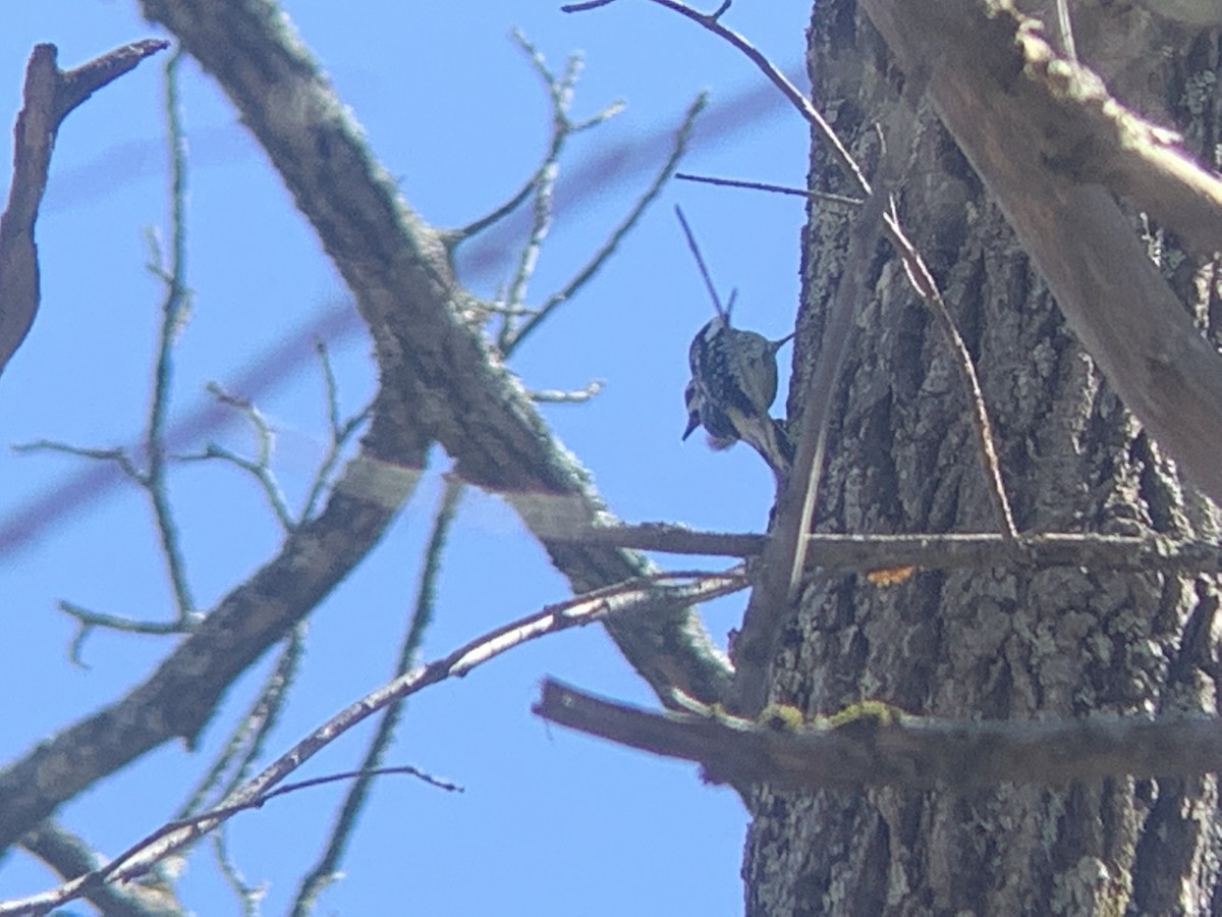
From the camera, how far is the spot at pixel (321, 104), in feet? Answer: 7
From where this photo was taken, how far away is the thin twig seen at (163, 361), in feet? Answer: 7
Does the spot at pixel (204, 649) appear deeper in the image than the spot at pixel (903, 397)? (yes/no) Answer: Yes.
how far is it the spot at pixel (1053, 372) to the spot at pixel (321, 104)
(in feet) Answer: 2
How far from the camera would you say the spot at pixel (1053, 372) is, in feet? Answer: 6
Give me the direct distance from the spot at pixel (204, 649) to the spot at pixel (903, 397). (in feet) Answer: 2
